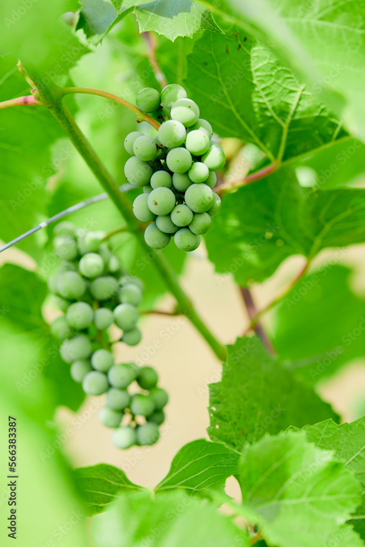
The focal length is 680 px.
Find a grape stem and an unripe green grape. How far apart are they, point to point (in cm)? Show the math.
Grape stem: pixel (120, 202), depth ≈ 27.4 cm
Unripe green grape: pixel (75, 349), depth ≈ 28.7 cm
Offset in the image plane ≈ 6.4 cm
Depth offset = 28.7 - 27.4 = 1.3 cm
Total distance = √(offset in the image plane² + depth offset²) = √(6.4² + 1.3²) = 6.5 cm
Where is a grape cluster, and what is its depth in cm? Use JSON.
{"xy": [89, 335], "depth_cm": 29.9}
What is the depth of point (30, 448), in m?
0.18
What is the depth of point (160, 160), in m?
0.23
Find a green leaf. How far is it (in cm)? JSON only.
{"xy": [256, 97], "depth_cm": 28.6}
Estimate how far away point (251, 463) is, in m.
0.21
